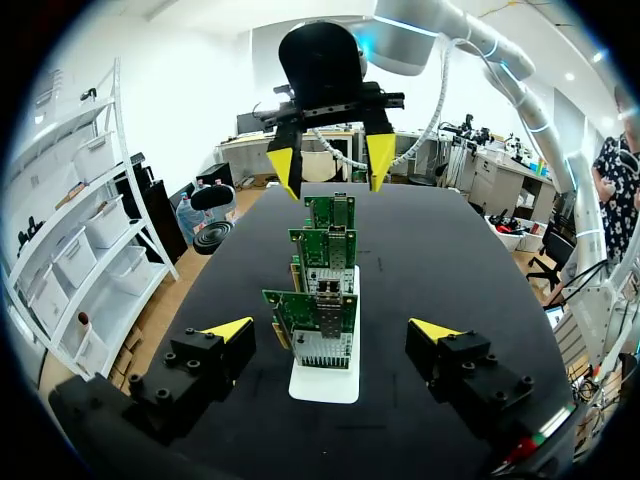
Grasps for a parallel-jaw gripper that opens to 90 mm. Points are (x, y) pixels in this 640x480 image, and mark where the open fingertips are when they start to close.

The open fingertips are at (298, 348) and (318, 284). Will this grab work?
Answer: Yes

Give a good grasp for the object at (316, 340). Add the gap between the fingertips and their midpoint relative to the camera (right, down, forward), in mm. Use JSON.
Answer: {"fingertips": [[260, 309], [363, 323]], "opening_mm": 77, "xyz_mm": [-15, 52, 142]}

